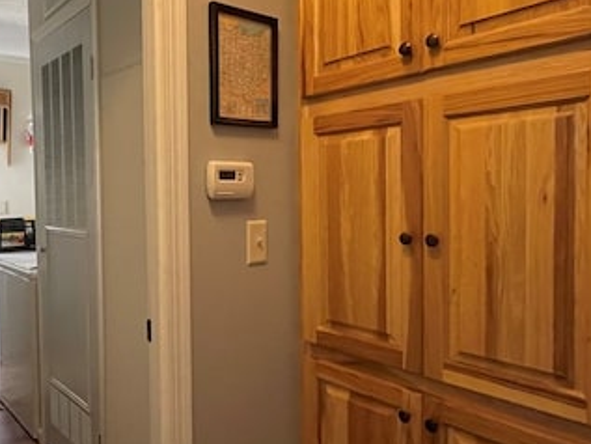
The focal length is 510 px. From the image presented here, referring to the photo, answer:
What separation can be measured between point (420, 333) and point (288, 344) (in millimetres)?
403

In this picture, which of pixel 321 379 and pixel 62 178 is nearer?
pixel 321 379

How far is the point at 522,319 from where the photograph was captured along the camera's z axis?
1.20 metres

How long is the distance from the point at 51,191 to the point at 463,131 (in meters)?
1.80

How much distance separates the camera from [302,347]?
1.60m

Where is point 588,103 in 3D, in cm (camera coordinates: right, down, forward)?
(52, -22, 110)

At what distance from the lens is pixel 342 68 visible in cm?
144

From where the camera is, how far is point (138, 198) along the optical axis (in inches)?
66.2

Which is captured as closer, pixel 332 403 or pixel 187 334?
pixel 187 334

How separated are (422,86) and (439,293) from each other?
491 millimetres

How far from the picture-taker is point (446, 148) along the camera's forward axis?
1.28 m

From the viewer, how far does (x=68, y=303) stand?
2.13m

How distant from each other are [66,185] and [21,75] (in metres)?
2.33

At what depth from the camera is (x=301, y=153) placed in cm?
156

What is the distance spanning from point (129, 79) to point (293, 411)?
1215 millimetres

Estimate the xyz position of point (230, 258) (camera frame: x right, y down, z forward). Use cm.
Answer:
(-19, 10, 139)

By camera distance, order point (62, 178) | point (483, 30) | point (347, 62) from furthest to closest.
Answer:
point (62, 178) > point (347, 62) > point (483, 30)

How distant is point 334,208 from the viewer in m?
1.49

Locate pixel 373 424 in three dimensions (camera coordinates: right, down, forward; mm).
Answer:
(188, 538, 1451)

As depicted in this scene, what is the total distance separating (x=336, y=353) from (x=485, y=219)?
0.57 metres

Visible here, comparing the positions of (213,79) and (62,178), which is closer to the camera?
(213,79)

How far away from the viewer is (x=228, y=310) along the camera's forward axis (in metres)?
1.39

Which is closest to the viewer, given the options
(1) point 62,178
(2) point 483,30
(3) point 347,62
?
(2) point 483,30
